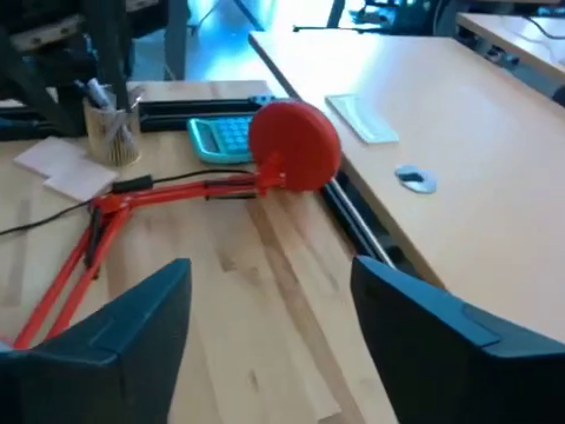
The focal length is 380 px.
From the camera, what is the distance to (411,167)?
758 millimetres

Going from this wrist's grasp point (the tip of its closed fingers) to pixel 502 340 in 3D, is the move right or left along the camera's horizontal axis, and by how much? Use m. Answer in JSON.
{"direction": "right", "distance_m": 0.036}

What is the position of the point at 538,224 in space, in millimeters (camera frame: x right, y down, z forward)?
(442, 21, 705)

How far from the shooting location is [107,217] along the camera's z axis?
1.644 feet

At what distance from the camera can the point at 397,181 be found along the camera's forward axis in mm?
712

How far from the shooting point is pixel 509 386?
5.7 centimetres

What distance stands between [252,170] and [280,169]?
84mm

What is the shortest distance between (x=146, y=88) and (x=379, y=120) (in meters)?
0.510

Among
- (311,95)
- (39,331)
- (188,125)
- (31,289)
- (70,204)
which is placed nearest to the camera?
(39,331)

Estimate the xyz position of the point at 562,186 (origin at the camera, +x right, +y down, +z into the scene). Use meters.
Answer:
(0.558, -0.051, 0.818)

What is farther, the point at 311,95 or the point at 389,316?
the point at 311,95

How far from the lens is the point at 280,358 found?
42.3 cm

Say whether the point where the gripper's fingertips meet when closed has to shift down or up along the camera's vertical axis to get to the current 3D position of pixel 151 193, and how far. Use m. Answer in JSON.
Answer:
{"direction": "up", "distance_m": 0.045}

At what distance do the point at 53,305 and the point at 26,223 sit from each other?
0.465ft

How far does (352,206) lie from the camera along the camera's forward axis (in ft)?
2.043

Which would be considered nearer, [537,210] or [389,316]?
[389,316]

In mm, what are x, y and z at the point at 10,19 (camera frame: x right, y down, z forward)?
(-181, -129, 237)

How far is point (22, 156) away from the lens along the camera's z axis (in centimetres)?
55.8

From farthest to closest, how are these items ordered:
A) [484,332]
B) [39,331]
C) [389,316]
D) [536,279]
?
[536,279], [39,331], [389,316], [484,332]

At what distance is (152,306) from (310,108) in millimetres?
516

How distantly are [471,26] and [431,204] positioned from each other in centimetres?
114.2

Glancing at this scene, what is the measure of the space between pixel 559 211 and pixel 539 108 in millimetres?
495

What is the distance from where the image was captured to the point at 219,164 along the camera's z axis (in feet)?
2.113

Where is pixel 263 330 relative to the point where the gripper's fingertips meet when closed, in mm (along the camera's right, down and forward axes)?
(-23, 118, 333)

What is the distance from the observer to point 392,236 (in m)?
0.628

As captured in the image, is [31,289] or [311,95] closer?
[31,289]

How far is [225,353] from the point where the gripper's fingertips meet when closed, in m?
0.338
